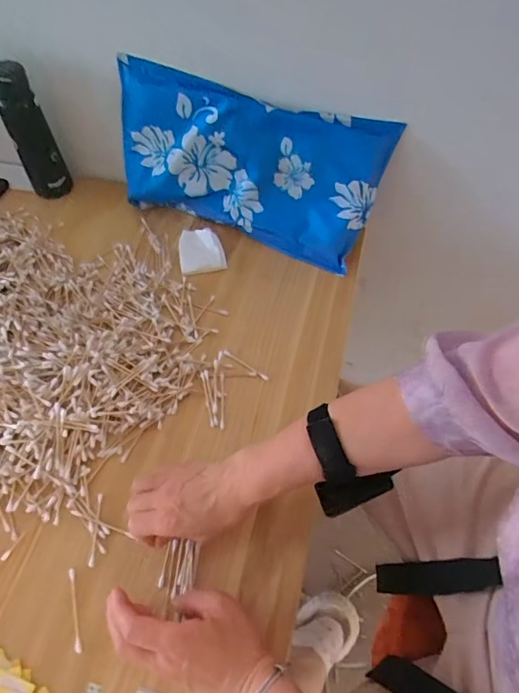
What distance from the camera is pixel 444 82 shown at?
0.463 m

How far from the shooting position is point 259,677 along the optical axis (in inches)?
13.55

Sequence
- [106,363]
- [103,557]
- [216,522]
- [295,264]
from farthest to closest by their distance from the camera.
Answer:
[295,264] > [106,363] > [103,557] > [216,522]

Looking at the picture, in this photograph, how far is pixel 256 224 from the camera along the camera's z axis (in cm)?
65.5

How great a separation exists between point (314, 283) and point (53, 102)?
0.493 meters

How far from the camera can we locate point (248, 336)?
1.926 feet

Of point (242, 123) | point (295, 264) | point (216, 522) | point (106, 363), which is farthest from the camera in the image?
point (295, 264)

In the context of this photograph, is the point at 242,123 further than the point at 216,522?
Yes

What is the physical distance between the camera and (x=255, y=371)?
551 mm

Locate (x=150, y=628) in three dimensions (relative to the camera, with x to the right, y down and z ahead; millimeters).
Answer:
(-84, 218, 348)

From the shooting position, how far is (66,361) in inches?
20.55

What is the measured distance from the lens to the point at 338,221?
2.018ft

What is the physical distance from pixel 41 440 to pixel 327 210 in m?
0.457

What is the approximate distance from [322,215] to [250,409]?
0.951 ft

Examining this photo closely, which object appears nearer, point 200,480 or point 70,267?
point 200,480

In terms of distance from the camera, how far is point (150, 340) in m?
0.560

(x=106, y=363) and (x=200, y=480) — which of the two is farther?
(x=106, y=363)

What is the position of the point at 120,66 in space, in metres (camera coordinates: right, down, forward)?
(-0.185, -0.373, 0.599)

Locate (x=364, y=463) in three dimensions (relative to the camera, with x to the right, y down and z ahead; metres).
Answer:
(0.087, 0.098, 0.374)

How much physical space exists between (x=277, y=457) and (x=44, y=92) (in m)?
0.656

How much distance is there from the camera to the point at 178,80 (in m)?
0.572

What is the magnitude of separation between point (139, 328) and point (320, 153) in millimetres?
326

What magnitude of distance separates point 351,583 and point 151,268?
679 millimetres
